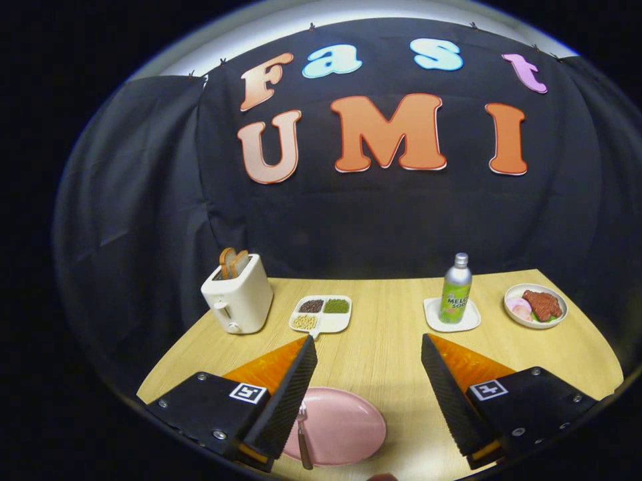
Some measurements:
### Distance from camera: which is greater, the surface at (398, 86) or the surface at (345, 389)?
The surface at (398, 86)

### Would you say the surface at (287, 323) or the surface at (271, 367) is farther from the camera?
The surface at (287, 323)

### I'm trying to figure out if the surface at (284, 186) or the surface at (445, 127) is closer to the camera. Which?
The surface at (445, 127)

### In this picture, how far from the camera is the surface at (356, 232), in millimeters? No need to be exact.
Approx. 746 mm

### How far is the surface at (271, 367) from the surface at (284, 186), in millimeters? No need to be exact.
Approx. 741 mm

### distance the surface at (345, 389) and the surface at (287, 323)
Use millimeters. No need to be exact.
Approx. 269 mm

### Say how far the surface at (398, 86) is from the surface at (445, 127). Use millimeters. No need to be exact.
Approx. 215 mm

